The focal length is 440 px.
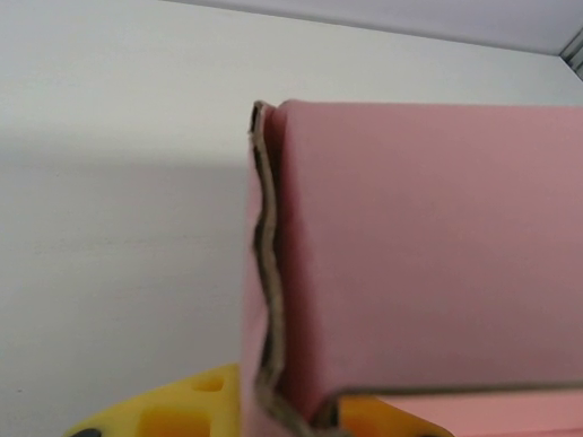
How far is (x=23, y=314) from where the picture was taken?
0.22 m

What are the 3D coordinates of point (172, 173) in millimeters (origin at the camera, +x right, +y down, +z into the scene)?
(-82, -31, 302)

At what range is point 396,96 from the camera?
0.45 meters

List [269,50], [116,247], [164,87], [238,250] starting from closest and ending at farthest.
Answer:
[116,247], [238,250], [164,87], [269,50]

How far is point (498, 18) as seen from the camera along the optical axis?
57.3cm

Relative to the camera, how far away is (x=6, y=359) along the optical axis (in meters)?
0.20

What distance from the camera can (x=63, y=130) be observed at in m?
0.29

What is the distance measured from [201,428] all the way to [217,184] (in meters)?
0.25

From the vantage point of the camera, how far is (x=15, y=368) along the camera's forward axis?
201 mm

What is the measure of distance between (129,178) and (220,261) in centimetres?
8.3

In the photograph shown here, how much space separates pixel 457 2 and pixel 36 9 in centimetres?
45.5

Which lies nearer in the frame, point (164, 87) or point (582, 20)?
point (164, 87)

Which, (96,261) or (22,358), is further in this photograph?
(96,261)

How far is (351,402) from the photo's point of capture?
0.242ft

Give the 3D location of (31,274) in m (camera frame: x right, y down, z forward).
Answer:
(-0.141, 0.030, 0.229)

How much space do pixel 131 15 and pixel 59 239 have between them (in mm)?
243

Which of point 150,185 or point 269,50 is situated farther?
point 269,50

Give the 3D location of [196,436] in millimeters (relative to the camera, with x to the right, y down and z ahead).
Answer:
(-16, 35, 70)

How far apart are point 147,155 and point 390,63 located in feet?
0.97

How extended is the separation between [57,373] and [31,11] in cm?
30.3

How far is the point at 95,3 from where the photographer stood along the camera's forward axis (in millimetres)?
384

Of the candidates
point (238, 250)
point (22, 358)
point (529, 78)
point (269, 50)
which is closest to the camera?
point (22, 358)

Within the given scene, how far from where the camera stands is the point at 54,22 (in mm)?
353
